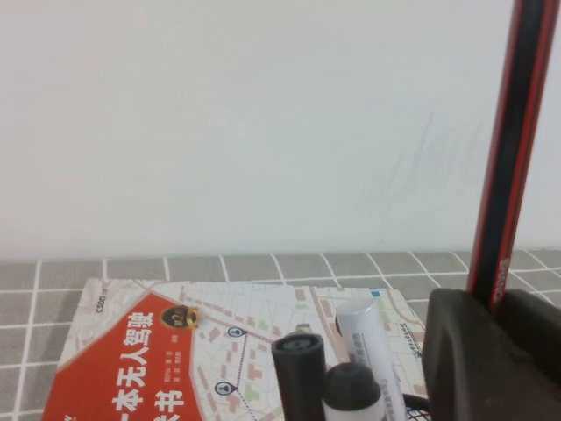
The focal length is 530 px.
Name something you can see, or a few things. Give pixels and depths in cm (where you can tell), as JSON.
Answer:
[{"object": "map-printed booklet", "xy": [176, 351], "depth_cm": 34.9}, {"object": "pen", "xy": [514, 149]}]

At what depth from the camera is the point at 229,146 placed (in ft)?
1.41

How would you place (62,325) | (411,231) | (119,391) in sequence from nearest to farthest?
(119,391) < (62,325) < (411,231)

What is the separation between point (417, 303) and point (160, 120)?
0.856 ft

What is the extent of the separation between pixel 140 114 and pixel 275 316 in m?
0.18

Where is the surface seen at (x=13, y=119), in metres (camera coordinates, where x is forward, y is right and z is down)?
(0.370, -0.180, -0.068)

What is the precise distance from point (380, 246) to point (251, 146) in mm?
177

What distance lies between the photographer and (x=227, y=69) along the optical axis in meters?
0.40

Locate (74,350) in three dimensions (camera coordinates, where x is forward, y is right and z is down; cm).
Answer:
(33.9, -12.7, 8.4)

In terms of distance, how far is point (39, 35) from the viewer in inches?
13.64

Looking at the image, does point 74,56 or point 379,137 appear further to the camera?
point 379,137

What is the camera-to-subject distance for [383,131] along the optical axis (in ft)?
1.50

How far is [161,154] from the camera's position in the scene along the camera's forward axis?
417 mm

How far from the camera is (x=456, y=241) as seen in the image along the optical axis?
548 millimetres

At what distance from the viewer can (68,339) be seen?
1.143 feet

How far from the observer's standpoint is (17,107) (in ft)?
1.20

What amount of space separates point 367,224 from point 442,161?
89 millimetres

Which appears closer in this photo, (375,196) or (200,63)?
(200,63)
